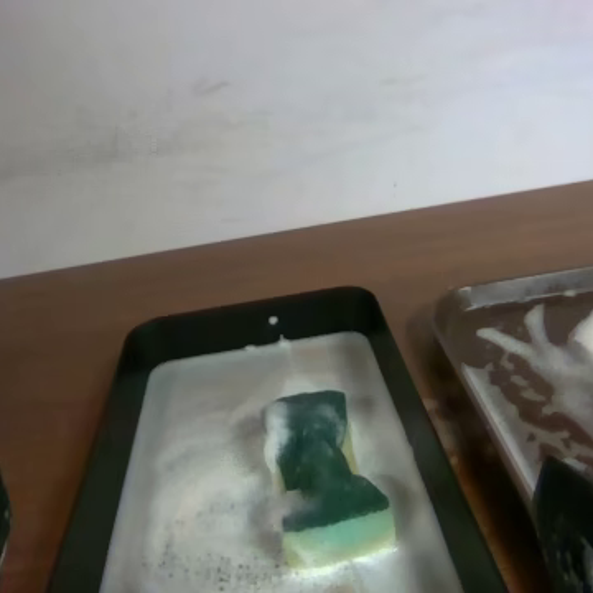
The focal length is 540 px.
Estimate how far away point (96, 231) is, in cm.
61.5
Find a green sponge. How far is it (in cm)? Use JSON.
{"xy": [336, 524], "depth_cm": 24.6}
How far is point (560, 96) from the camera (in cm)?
56.5
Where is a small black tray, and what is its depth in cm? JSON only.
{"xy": [336, 310], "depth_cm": 41.2}
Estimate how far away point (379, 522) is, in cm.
25.1
